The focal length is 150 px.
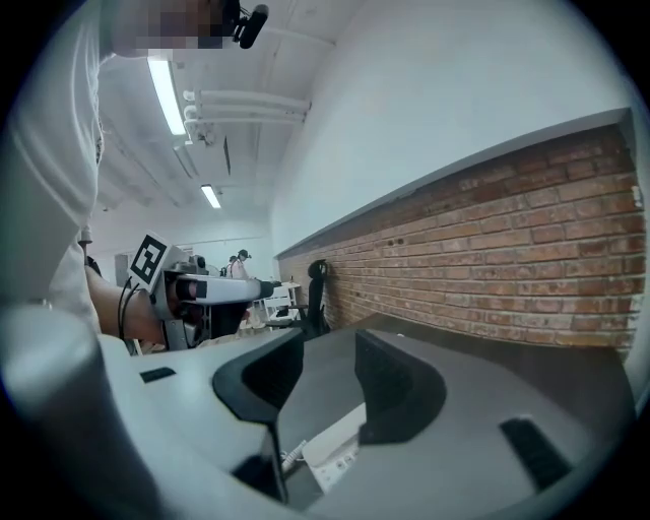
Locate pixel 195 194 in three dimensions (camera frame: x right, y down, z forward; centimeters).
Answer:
(-338.5, -152.2, 295.7)

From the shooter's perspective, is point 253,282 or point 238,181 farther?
point 238,181

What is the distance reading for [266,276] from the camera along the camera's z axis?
4.38 metres

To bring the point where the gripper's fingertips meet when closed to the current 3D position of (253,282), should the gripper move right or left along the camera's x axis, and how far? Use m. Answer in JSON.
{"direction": "left", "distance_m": 0.074}

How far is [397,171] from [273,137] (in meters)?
2.27

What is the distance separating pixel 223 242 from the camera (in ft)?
12.86

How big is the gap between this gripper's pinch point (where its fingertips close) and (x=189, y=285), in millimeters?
149

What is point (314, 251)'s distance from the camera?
6.181ft

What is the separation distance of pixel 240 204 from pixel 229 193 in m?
0.79

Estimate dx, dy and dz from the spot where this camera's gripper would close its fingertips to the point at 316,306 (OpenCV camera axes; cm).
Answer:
(-11.9, 41.4, 124.1)

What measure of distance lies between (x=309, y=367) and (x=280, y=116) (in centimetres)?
213.1

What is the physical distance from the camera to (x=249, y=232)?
13.927 ft

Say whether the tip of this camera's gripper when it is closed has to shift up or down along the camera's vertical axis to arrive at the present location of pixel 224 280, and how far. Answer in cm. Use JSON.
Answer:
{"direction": "up", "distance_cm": 2.6}

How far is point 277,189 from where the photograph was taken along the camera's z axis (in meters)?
2.95

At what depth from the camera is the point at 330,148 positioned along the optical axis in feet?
3.37

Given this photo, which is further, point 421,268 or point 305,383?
point 421,268

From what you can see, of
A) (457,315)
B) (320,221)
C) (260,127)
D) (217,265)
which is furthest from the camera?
(217,265)

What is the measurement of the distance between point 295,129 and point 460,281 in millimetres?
2407

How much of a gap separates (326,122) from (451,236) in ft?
4.07

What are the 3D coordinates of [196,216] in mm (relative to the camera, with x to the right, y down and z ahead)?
(-3878, -1108, 3536)

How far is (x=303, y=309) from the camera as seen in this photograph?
69.95 inches

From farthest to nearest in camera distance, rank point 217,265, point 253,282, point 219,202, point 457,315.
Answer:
point 217,265, point 219,202, point 457,315, point 253,282

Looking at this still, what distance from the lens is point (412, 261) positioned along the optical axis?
0.73 metres

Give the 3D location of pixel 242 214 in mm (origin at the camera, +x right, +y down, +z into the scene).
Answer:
(-2660, -1217, 4173)

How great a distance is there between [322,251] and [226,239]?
12.268 ft

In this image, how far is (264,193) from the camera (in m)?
3.64

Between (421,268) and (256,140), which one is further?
(256,140)
